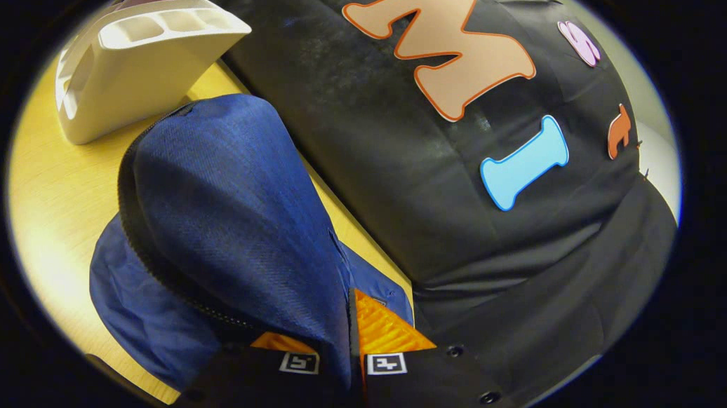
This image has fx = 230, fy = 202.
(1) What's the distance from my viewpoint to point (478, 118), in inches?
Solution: 16.2 inches
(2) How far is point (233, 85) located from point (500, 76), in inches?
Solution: 24.5 inches
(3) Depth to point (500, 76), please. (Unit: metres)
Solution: 0.342 metres
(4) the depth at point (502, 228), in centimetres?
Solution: 53.7 centimetres
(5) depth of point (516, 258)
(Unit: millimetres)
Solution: 582 millimetres
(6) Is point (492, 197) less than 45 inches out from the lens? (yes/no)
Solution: yes
